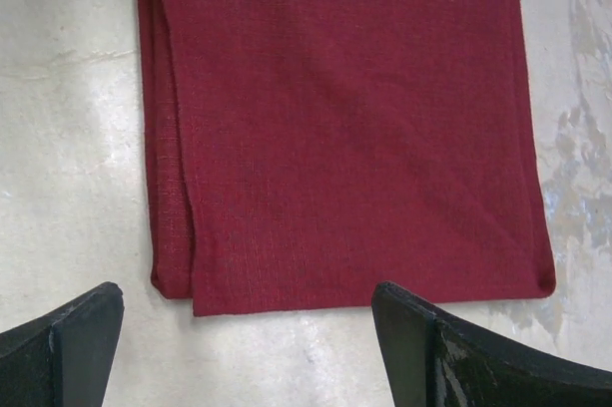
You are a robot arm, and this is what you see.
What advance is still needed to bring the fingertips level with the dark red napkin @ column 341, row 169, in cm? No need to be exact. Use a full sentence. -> The forward distance from the fingertips along the gripper's pointing direction to the dark red napkin @ column 341, row 169 is 10 cm.
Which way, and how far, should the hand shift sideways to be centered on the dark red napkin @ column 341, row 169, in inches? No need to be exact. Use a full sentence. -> The horizontal offset in the image from the tool tip to the dark red napkin @ column 341, row 169 is 2 in right.
